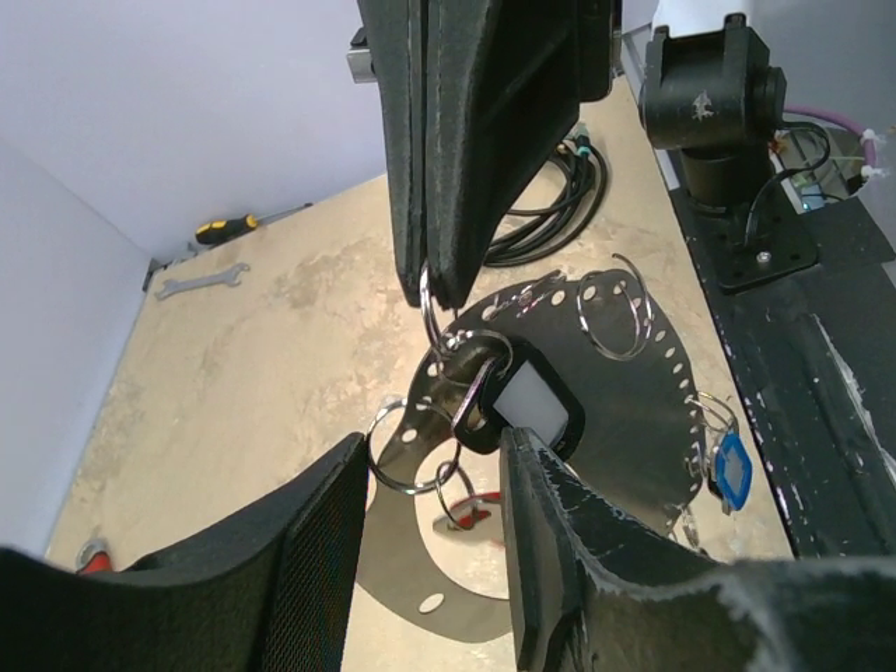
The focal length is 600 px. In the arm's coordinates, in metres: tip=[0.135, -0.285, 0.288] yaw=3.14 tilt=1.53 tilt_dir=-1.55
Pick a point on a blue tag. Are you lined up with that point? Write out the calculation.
Blue tag: pixel (734, 468)
Where the gripper would land if lowered vertically: (670, 655)
Gap right in the image ≈ 0.062 m
Gap up in the image ≈ 0.103 m
Image right, in the arm's axes = (cos(yaw), sin(yaw)) = (cos(3.14), sin(3.14)) = (-1.000, 0.002)
Image up, in the arm's axes = (-sin(yaw), cos(yaw)) = (-0.002, -1.000)
Move = gap right × image right + gap up × image up = 0.062 × (-1.000, 0.002) + 0.103 × (-0.002, -1.000) = (-0.062, -0.103) m
Target = tip + move = (0.135, -0.285) + (-0.062, -0.103) = (0.073, -0.388) m
Distance to move = √((-0.062)² + (-0.103)²) = 0.120 m
Lined up (within 0.02 m)? 0.120 ≥ 0.02, so no
